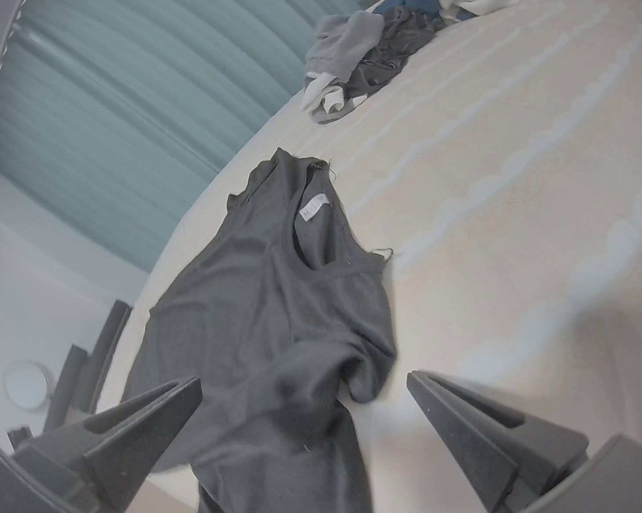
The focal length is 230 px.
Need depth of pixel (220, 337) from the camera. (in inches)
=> ~8.4 in.
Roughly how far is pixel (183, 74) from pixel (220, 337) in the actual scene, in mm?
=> ~1704 mm.
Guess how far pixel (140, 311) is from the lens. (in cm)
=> ~72.3 cm.
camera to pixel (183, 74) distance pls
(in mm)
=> ~1067 mm.
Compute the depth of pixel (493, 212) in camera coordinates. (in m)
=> ~0.107 m.
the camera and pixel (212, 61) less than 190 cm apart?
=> Yes.
